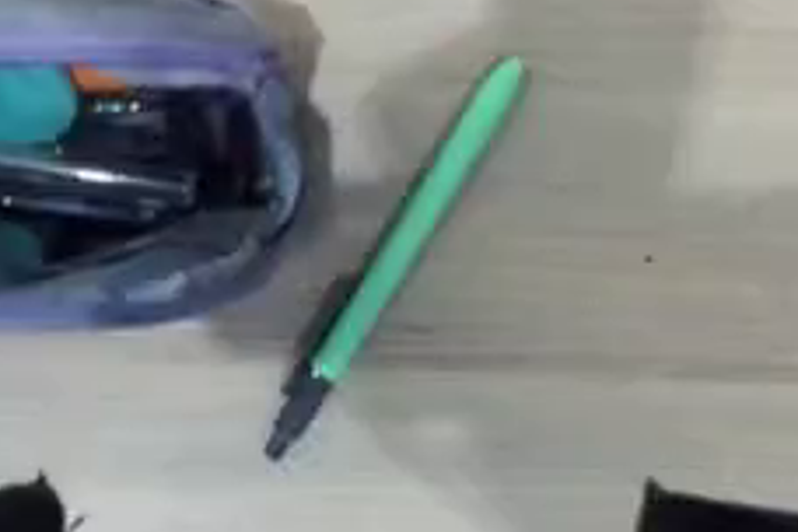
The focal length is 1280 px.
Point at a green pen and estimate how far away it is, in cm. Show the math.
Location: (407, 246)
Edge pixels: (271, 430), (517, 60)
Apparent size = sqrt((517 - 271)^2 + (430 - 60)^2) = 444 px
Actual size ≈ 13.8 cm
Depth = focal length * actual size / apparent size = 1280 * 13.8 / 444 = 39.8 cm
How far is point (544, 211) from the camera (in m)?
0.40
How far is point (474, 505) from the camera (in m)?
0.43
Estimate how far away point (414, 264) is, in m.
0.40
